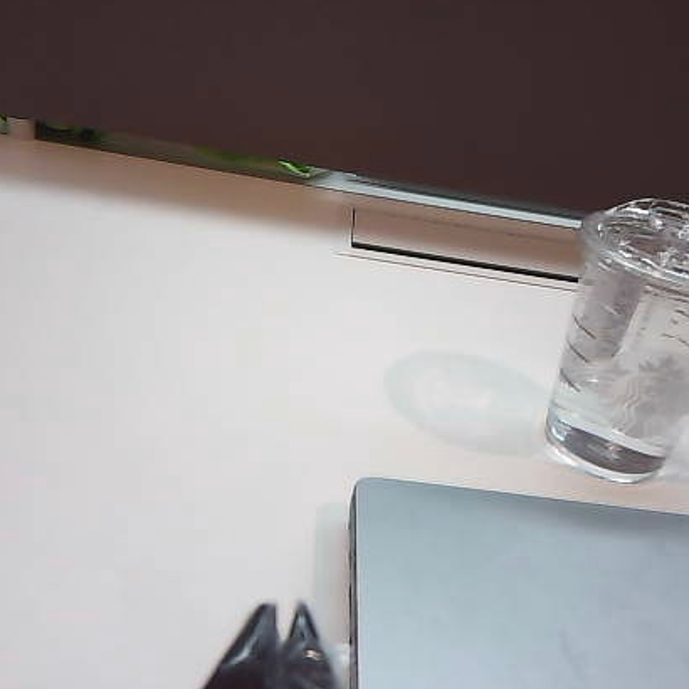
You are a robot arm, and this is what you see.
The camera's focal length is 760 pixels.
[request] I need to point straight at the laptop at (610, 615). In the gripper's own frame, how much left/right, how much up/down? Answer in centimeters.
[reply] It's 10.5 centimeters right and 15.8 centimeters down.
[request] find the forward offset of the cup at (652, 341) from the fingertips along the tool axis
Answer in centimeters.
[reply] About 24.1 centimeters along the axis.
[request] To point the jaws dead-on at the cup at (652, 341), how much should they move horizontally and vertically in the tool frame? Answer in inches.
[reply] Move 5.6 inches right and 3.8 inches down.
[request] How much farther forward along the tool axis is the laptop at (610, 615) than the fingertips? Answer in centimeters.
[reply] 13.9 centimeters.
